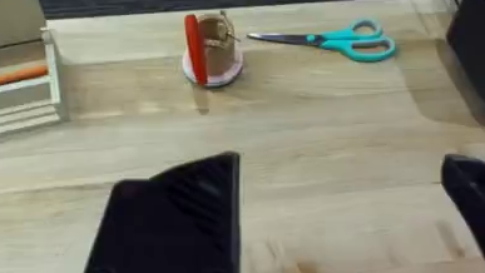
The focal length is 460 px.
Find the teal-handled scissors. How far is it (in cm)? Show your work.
Position in the image: (346, 40)
Endpoints: (265, 40), (392, 40)
Size in the image = 392 − 265 = 127 px
Actual size ≈ 18.1 cm
Distance from the camera = focal length × actual size / size in the image = 460 × 18.1 / 127 = 65.6 cm
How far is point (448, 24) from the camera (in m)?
0.687
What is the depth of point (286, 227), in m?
0.507
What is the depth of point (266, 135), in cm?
56.9
